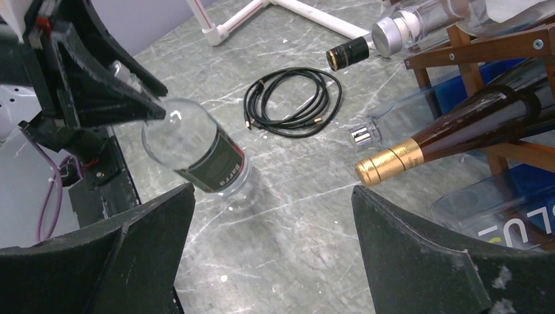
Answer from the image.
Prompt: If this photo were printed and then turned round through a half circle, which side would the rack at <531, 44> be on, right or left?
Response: Left.

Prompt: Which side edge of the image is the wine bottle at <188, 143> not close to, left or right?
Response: Right.

